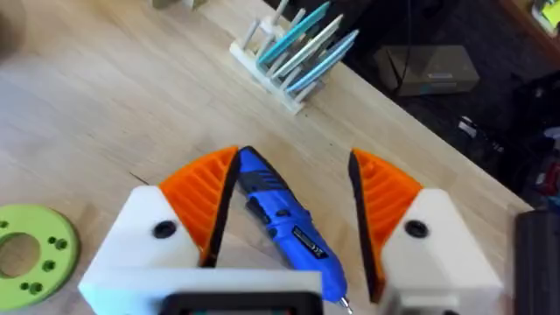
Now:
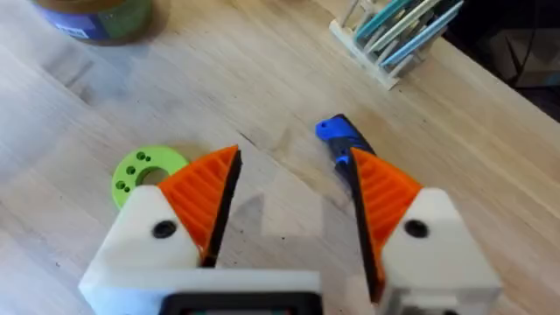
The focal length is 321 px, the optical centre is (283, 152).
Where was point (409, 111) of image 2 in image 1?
[317, 135]
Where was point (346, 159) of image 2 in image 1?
[257, 195]
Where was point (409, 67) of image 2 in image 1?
[313, 92]
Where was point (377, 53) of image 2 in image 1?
[281, 79]
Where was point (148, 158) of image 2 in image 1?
[4, 224]
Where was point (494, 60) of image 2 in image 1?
[380, 73]
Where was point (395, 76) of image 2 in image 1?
[301, 101]
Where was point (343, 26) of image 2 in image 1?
[244, 49]
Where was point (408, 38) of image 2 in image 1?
[310, 64]
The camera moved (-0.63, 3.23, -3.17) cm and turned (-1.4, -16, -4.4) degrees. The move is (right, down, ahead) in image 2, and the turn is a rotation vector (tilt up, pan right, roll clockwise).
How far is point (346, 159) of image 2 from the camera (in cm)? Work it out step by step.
In image 1: (257, 195)
Lens distortion: small
Without the rotation = (257, 195) rotated by (1.4, 16, 4.4) degrees = (344, 189)
Disparity in y = 189 - 159 = 30 px
Pixels from centre = 189 - 152 = 37 px
Depth = (focal length * move down - pixels from centre * move ahead) / disparity = (321 * 3.23 - 37 * (-3.17)) / 30 = (1036.83 - (-117.29)) / 30 = 1154.12 / 30 = 38.5 cm
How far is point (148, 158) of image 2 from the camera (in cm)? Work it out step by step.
In image 1: (4, 224)
Lens distortion: small
Without the rotation = (4, 224) rotated by (1.4, 16, 4.4) degrees = (131, 190)
Disparity in y = 190 - 158 = 32 px
Pixels from centre = 190 - 152 = 38 px
Depth = (focal length * move down - pixels from centre * move ahead) / disparity = (321 * 3.23 - 38 * (-3.17)) / 32 = (1036.83 - (-120.46)) / 32 = 1157.29 / 32 = 36.2 cm
